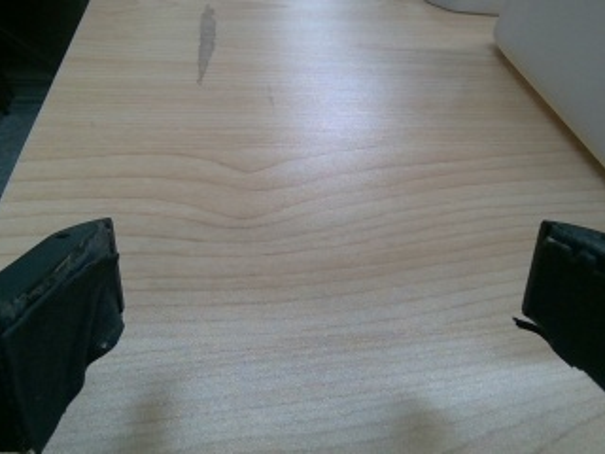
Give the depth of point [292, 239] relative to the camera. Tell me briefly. Maybe 13.9 centimeters.
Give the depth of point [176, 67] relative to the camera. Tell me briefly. Maybe 20.1 centimeters.
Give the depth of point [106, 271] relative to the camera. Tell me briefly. Maybe 7.5 centimeters.
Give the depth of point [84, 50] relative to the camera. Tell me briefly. Maybe 20.2 centimeters.
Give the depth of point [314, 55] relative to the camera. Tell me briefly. Maybe 22.5 centimeters.
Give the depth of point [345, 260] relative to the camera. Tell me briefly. Maybe 13.6 centimeters.
